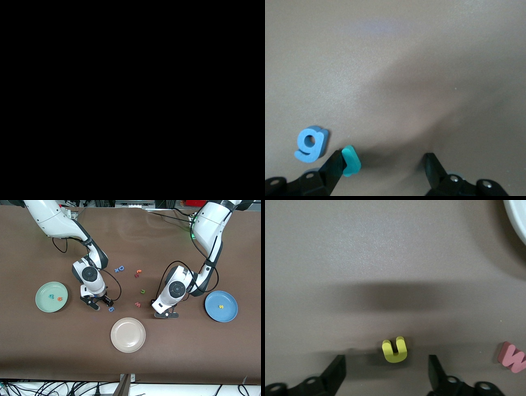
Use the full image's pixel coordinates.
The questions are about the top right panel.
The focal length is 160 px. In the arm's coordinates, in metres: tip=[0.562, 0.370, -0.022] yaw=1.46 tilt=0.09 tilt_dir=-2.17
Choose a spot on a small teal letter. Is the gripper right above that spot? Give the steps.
Small teal letter: at (351, 160)
Where the gripper would land: (386, 156)
Error right in the picture: about -0.029 m
Error up in the picture: about 0.006 m, after correcting for the viewing angle (in raw pixels, the point is below the landing spot)
Picture right, in the arm's axes = (cos(yaw), sin(yaw)) = (cos(1.46), sin(1.46)) = (0.111, 0.994)
Picture up, in the arm's axes = (-sin(yaw), cos(yaw)) = (-0.994, 0.111)
Move = error right * picture right + error up * picture up = -0.029 * (0.111, 0.994) + 0.006 * (-0.994, 0.111) = (-0.009, -0.028) m
Goal = tip + move = (0.562, 0.370) + (-0.009, -0.028) = (0.553, 0.342) m
Distance to move = sqrt((-0.009)^2 + (-0.028)^2) = 0.029 m
Lined up (within 0.02 m)? 0.029 >= 0.02, so no
